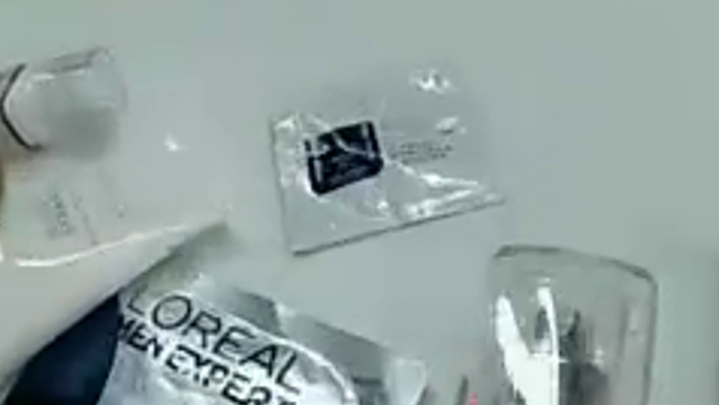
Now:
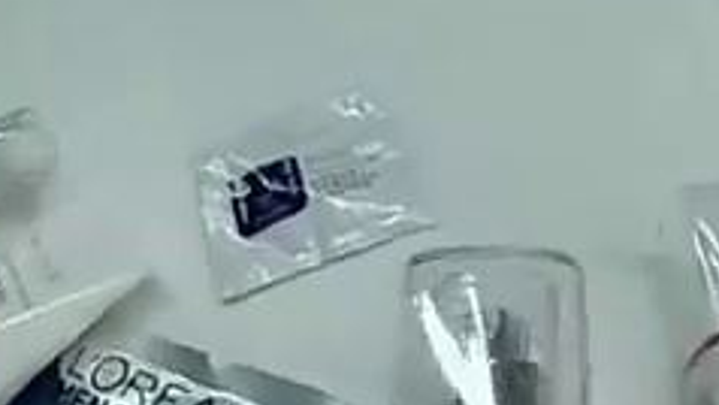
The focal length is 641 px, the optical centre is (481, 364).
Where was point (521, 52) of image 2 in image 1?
[595, 46]
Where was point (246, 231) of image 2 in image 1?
[319, 188]
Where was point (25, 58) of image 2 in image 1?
out of view
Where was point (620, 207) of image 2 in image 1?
[681, 204]
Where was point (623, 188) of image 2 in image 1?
[685, 187]
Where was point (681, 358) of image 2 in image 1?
out of view
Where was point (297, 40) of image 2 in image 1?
[377, 9]
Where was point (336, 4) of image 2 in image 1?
out of view
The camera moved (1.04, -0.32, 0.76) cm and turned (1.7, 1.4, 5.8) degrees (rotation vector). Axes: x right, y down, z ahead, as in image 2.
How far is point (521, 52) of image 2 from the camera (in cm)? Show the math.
Same point in image 1: (595, 46)
Lens distortion: too large to triangulate
Depth ~ 20.1 cm
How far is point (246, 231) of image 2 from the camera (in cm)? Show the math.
Same point in image 1: (319, 188)
Lens distortion: too large to triangulate
Depth ~ 17.3 cm
